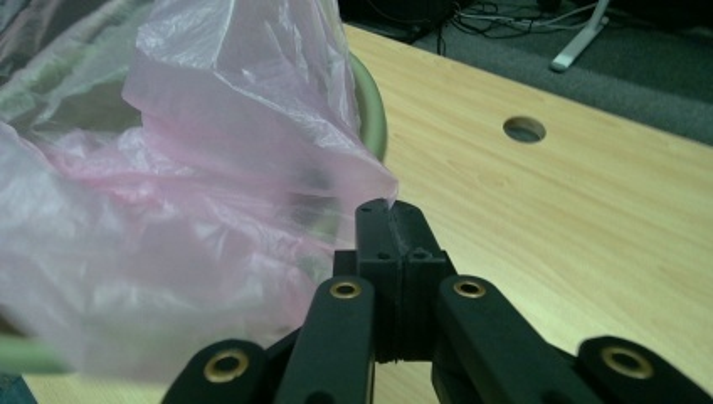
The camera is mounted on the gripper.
<question>Report the point-to-point distance between the point at (663, 24) and the point at (478, 298). Give it in mm. Roughly is fine. Just the number.</question>
<answer>2316</answer>
<question>Work out how far the point at (686, 135) is from the camera's viewpoint. Give it in mm. Roughly is fine. Just the number.</question>
<answer>1301</answer>
<question>The point at (396, 312) vs the point at (279, 159): is the first one nearer the camera?</question>
<answer>Yes</answer>
<question>Along the viewing direction, how far away is the point at (580, 53), in mm? Roughly is fine. Just the number.</question>
<answer>1617</answer>
<question>Estimate the camera's range to the point at (663, 24). Give it in mm. Roughly is fine. Just the number.</question>
<answer>1696</answer>
<question>Compute the depth of the point at (253, 180) in camera coordinates. Give it in mm. Roughly is fine. Just the number.</question>
<answer>139</answer>
<question>If I drew a straight line from the point at (279, 159) to the point at (253, 180), how long would it be, in mm? Roughly is fine. Just the number.</question>
<answer>16</answer>
